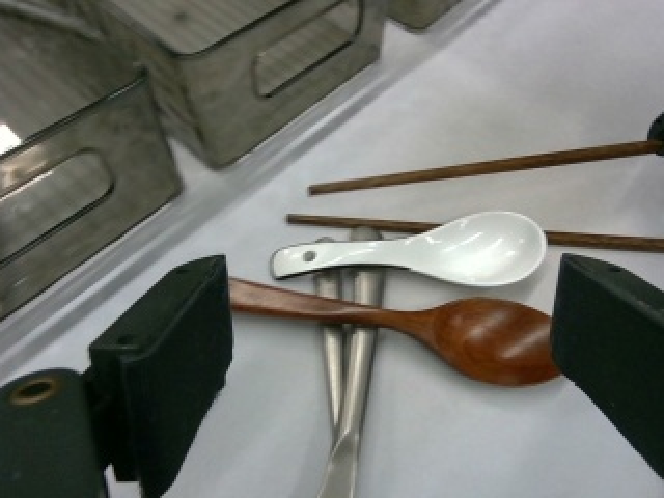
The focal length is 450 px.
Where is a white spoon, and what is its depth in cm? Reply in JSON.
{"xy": [484, 252], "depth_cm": 22.7}
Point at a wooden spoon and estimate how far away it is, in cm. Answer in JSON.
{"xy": [486, 333], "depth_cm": 20.0}
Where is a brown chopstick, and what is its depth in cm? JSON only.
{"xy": [652, 243], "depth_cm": 24.8}
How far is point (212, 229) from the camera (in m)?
0.238
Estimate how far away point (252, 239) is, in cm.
23.6
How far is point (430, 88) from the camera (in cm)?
30.4
